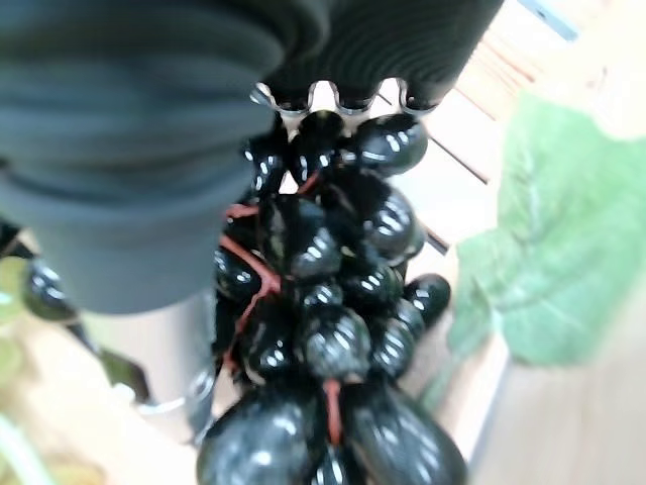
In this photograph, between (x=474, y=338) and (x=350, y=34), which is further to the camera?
(x=474, y=338)

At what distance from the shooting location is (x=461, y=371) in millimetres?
160

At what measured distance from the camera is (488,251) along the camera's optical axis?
18.6 centimetres

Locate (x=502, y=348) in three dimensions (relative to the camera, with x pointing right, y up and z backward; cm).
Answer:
(9.3, -4.3, -15.4)

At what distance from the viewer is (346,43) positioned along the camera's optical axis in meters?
0.07

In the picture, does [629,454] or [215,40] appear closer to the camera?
[215,40]

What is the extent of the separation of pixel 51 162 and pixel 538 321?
7.10 inches

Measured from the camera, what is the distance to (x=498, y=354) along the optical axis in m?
0.15

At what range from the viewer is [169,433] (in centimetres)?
6.7

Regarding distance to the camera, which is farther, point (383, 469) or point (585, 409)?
point (585, 409)

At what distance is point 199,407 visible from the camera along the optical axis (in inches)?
2.49

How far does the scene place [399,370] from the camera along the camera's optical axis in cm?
7.2

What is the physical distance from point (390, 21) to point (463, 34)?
0.81 inches

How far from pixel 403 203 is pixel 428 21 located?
0.04 meters

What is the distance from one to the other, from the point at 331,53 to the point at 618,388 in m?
0.15

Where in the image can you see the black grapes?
(323, 302)

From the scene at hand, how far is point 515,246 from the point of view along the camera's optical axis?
0.18 metres

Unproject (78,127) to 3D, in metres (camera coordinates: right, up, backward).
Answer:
(-0.023, 0.013, -0.032)
